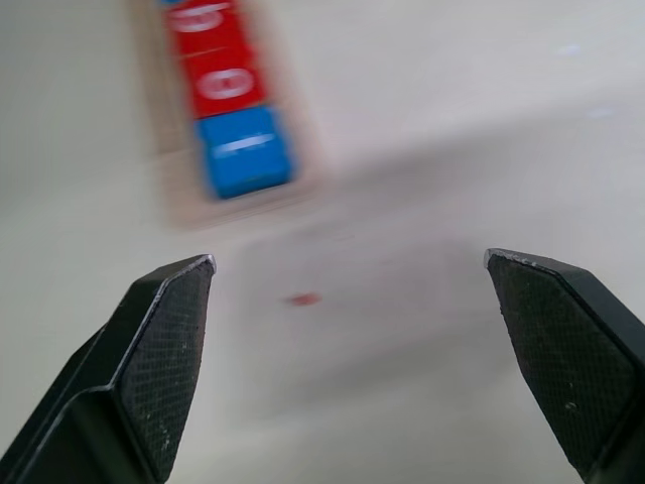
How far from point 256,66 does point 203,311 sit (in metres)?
0.115

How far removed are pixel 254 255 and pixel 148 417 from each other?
3.45 inches

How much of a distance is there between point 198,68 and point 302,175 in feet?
0.207

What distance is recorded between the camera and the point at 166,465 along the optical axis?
0.225ft

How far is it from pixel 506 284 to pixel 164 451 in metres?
0.079

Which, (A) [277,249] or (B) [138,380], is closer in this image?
(B) [138,380]

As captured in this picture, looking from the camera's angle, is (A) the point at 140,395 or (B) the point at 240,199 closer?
(A) the point at 140,395

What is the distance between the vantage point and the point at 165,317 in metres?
0.071

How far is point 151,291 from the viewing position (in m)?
0.071

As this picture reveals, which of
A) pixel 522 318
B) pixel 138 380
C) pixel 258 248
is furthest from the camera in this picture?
pixel 258 248

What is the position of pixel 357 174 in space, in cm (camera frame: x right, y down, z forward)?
(1.6, -2.7, 16.0)

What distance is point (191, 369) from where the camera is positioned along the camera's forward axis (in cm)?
8.3

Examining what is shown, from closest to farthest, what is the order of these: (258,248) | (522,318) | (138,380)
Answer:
(138,380) < (522,318) < (258,248)

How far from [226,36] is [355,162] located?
78mm

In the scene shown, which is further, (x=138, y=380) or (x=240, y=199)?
(x=240, y=199)

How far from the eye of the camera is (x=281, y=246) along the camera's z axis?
0.491 feet

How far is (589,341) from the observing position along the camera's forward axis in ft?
0.214

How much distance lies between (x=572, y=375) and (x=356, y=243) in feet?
0.294

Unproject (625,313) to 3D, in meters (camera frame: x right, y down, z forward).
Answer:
(0.051, 0.012, 0.065)

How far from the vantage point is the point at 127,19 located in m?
0.183

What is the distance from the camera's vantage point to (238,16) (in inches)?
6.78

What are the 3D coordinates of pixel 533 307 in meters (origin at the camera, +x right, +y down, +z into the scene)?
(0.044, 0.013, 0.081)

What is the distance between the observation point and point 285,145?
0.506ft
